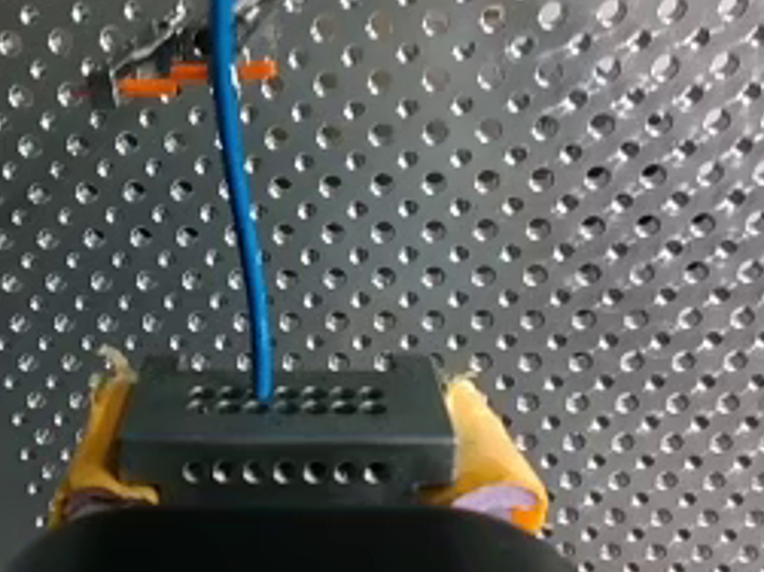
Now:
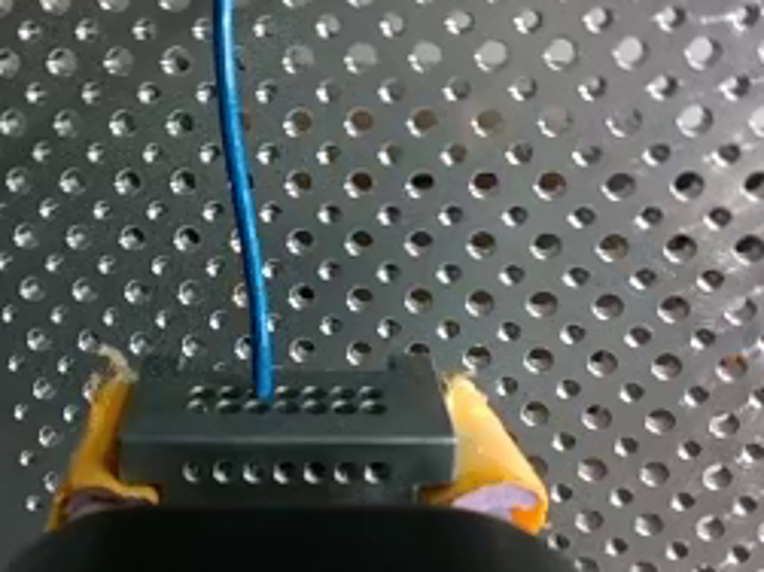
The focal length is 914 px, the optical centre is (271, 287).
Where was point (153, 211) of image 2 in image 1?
[117, 259]
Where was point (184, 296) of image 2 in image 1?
[147, 323]
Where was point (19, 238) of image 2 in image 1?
[6, 284]
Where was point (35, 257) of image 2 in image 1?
[20, 298]
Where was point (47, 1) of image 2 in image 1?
[14, 98]
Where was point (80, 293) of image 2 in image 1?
[60, 326]
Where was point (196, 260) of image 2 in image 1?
[155, 295]
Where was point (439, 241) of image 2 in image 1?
[350, 274]
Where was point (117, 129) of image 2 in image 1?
[81, 196]
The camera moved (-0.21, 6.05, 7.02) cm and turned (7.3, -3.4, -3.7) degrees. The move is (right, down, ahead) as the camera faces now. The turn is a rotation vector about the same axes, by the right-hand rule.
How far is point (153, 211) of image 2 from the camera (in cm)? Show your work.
Same point in image 1: (117, 259)
Lens distortion: small
Corrected for the turn = (117, 259) rotated by (-7.3, 3.4, 3.7) degrees = (170, 367)
Shift in y = 367 − 211 = 156 px
Pixels from centre = 367 − 287 = 80 px
Depth = (focal length × move down − pixels from centre × move ahead) ÷ shift = (914 × 6.05 − 80 × 7.02) ÷ 156 = (5529.7 − 561.6) ÷ 156 = 4968.1 ÷ 156 = 31.8 cm
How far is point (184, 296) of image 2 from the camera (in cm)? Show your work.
Same point in image 1: (147, 323)
Lens distortion: small
Corrected for the turn = (147, 323) rotated by (-7.3, 3.4, 3.7) degrees = (195, 434)
Shift in y = 434 − 296 = 138 px
Pixels from centre = 434 − 287 = 147 px
Depth = (focal length × move down − pixels from centre × move ahead) ÷ shift = (914 × 6.05 − 147 × 7.02) ÷ 138 = (5529.7 − 1031.94) ÷ 138 = 4497.76 ÷ 138 = 32.6 cm
